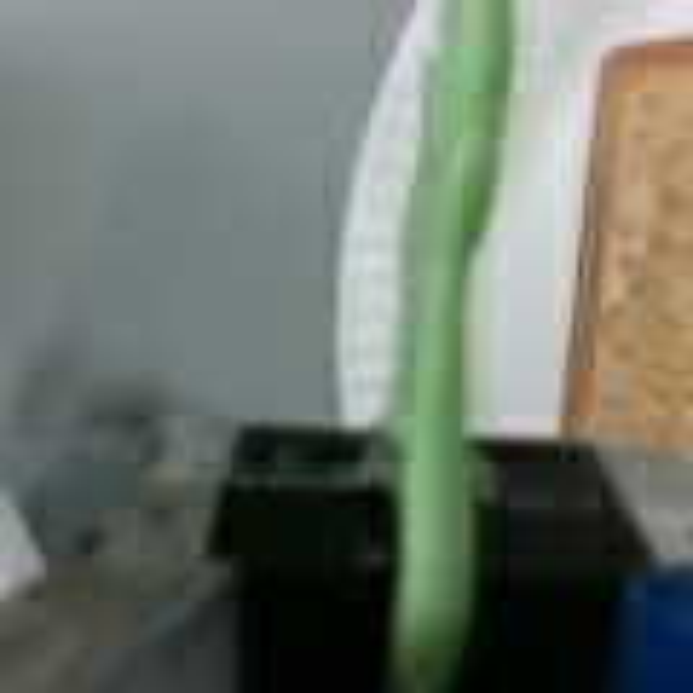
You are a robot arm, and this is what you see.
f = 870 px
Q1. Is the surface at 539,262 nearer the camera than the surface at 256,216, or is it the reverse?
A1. the surface at 539,262

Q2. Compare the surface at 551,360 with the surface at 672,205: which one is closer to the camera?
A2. the surface at 672,205

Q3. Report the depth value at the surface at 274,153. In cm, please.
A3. 27.1 cm

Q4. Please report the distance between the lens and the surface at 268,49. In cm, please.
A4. 27.1 cm

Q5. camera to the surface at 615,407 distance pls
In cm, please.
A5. 16.8 cm

